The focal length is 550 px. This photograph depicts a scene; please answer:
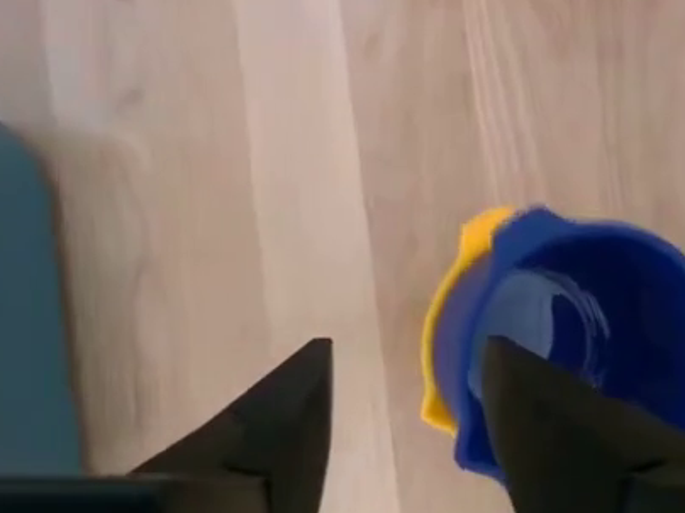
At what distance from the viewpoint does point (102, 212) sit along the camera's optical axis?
25.1 cm

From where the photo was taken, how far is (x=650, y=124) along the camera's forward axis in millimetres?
198

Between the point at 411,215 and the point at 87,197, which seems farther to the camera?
the point at 87,197

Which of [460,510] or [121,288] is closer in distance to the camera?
[460,510]

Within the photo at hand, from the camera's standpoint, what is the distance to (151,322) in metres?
0.24

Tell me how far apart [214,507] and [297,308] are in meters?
0.18

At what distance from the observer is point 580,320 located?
183mm

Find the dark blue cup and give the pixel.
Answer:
(595,341)

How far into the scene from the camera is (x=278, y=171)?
23.2cm

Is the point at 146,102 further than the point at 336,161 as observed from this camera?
Yes

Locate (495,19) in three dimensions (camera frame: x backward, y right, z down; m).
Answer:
(-0.212, 0.059, -0.091)

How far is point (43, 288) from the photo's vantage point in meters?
0.23

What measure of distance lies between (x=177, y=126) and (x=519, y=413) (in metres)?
0.20

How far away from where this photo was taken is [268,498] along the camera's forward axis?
6.1 centimetres

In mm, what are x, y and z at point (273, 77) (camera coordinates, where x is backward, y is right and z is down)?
(-233, -29, -75)

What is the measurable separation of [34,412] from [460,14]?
228 mm

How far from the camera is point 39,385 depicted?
0.22 metres

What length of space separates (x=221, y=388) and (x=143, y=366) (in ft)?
0.13
